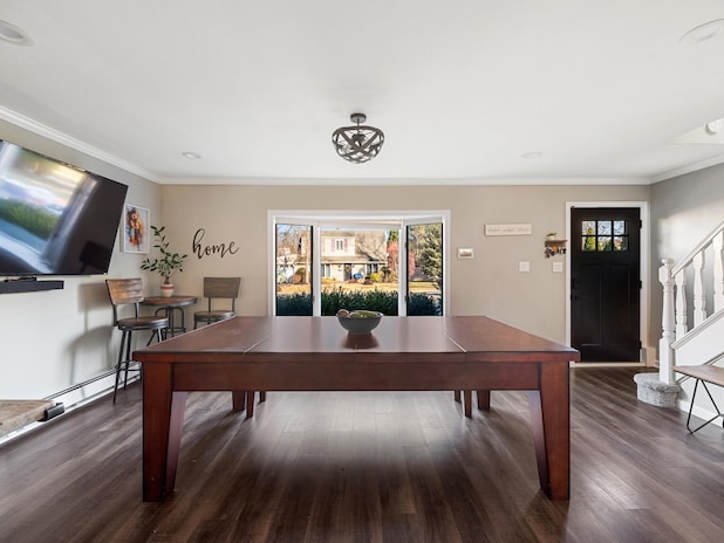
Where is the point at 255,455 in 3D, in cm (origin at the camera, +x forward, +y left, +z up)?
(232, 68, -118)

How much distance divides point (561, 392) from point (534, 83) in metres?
1.81

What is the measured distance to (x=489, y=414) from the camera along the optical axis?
2.97 meters

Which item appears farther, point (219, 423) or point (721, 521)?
point (219, 423)

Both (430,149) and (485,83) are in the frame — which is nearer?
(485,83)

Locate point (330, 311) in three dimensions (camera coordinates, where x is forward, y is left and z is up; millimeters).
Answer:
(5710, 486, -637)

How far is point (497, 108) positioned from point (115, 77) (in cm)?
245

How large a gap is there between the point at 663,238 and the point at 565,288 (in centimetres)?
125

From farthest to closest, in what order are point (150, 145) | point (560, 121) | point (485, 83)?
point (150, 145)
point (560, 121)
point (485, 83)

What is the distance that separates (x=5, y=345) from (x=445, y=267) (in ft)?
13.8

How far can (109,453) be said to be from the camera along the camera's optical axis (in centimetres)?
237

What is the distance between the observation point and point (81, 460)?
2.28 m

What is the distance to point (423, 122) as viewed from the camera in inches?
111

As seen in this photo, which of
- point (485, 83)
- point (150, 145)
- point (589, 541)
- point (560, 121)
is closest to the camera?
point (589, 541)

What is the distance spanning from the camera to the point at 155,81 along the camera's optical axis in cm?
220

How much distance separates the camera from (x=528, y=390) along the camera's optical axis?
1.85 meters

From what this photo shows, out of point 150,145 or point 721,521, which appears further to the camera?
point 150,145

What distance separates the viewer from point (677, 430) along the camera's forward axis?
267 centimetres

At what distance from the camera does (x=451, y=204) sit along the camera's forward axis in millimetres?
4653

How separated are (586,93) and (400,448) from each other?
2623 mm

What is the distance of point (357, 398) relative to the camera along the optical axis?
11.1 feet

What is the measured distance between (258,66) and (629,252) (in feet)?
15.9

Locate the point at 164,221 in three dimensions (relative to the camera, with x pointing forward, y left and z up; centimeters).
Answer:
(461, 250, 63)
